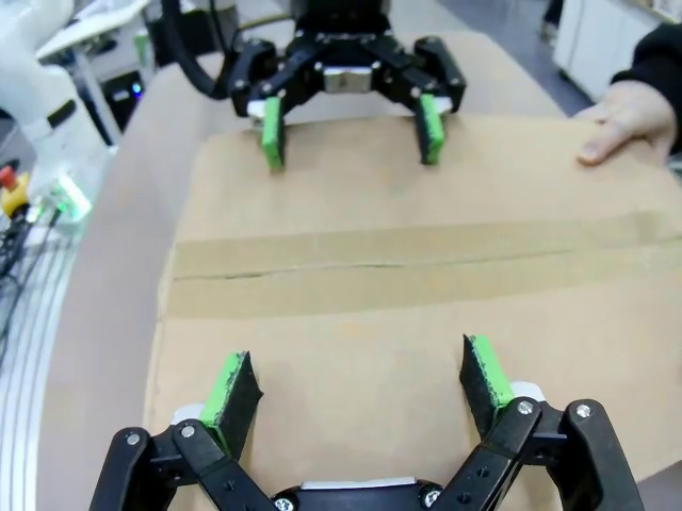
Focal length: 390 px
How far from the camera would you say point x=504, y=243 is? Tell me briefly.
From the viewpoint of this photo, point x=504, y=243 is 17.4 cm away.
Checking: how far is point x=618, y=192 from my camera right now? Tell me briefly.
The distance between the lens and point x=618, y=192 is 19.1 cm.
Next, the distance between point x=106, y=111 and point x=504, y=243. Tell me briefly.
The actual distance between point x=106, y=111 and point x=504, y=243 is close to 186.8 cm.
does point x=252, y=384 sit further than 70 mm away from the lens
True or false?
True.
